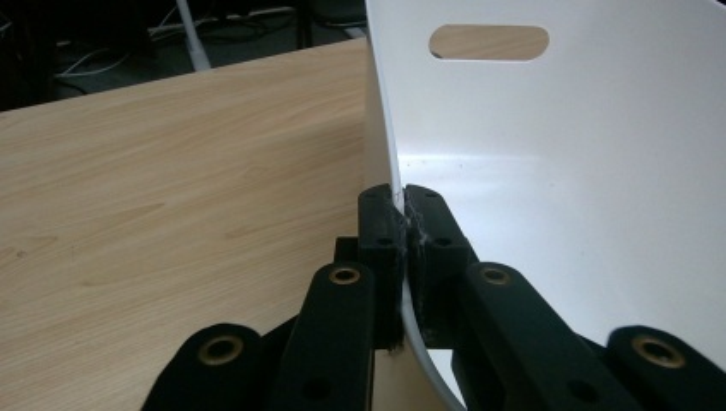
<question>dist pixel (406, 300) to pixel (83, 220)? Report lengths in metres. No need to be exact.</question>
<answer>0.29</answer>
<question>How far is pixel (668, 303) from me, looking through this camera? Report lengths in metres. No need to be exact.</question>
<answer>0.21</answer>
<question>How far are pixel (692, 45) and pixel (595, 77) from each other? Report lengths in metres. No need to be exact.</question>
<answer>0.05</answer>
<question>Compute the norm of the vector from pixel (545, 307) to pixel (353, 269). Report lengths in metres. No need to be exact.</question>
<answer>0.03</answer>
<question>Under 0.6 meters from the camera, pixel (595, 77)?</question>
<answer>yes</answer>
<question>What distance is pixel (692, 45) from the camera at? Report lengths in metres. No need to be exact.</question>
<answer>0.21</answer>
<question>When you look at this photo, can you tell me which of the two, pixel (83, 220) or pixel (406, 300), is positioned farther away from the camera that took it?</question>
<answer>pixel (83, 220)</answer>
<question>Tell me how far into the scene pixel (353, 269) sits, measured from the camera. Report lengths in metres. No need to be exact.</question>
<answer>0.07</answer>
